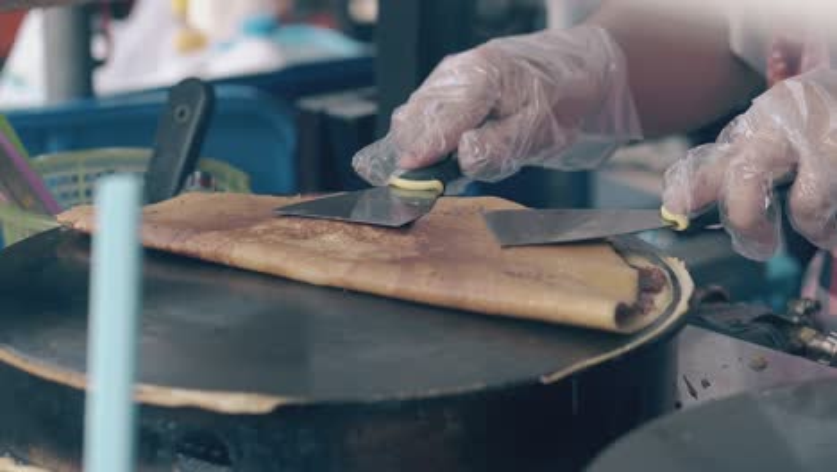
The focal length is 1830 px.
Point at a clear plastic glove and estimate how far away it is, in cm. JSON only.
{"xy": [514, 108], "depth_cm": 124.7}
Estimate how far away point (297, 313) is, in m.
0.971
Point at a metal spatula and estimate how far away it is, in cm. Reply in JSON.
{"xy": [583, 224], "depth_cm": 105.9}
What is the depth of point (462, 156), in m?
1.173
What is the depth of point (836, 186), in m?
1.089
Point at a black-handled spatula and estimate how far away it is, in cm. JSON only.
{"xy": [179, 138], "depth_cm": 133.7}
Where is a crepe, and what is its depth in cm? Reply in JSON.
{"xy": [414, 258], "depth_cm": 101.5}
